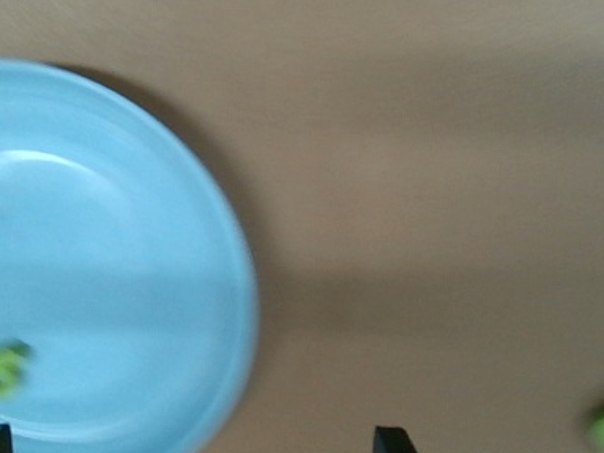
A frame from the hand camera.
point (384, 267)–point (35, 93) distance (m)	0.164
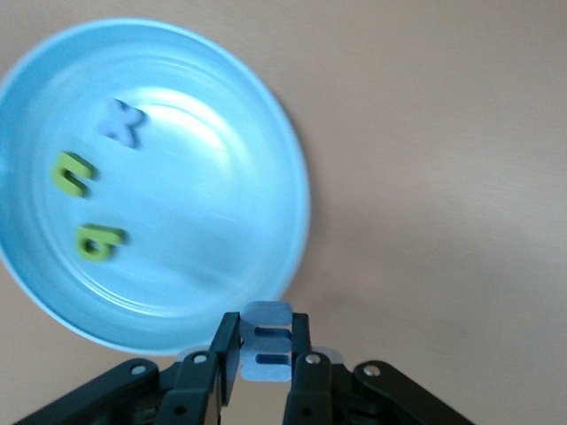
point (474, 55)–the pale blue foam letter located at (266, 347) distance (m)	0.198
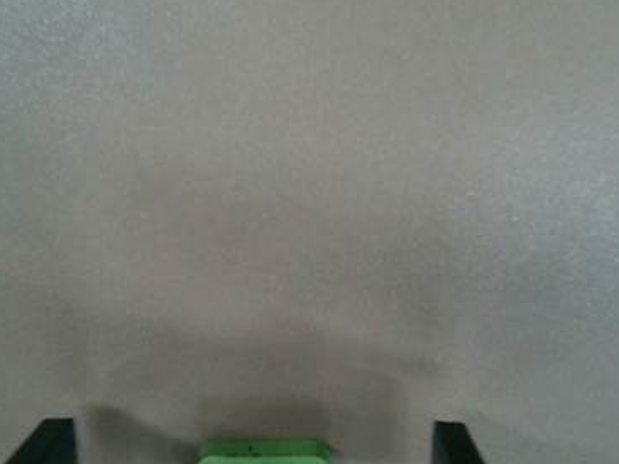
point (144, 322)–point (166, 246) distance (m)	0.019
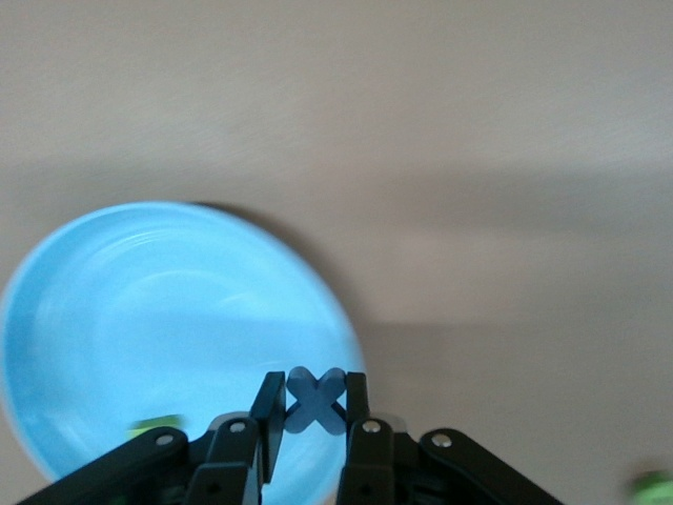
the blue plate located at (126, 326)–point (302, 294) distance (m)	0.107
